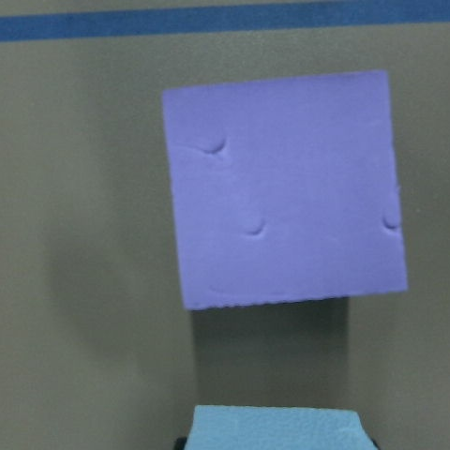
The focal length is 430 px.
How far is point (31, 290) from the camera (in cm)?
17.4
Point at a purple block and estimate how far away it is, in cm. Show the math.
Pixel: (287, 206)
Opposite edges: (174, 200), (397, 179)
Size in the image = √((397 - 174)² + (200 - 179)²) = 224 px
Real size ≈ 5.8 cm
Distance = focal length × real size / size in the image = 430 × 5.8 / 224 = 11.1 cm
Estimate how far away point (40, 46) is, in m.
0.17
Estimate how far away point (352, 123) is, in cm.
11.2
